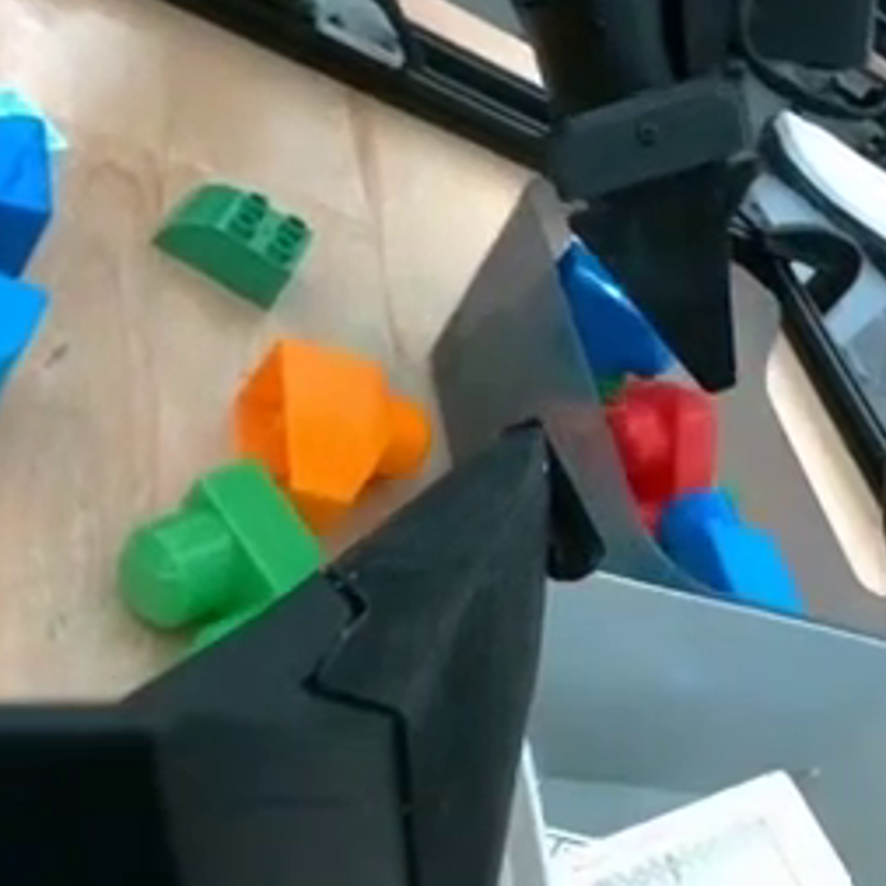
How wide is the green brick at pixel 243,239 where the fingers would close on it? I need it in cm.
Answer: About 4.5 cm
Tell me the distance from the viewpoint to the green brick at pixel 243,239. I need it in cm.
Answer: About 39.9 cm
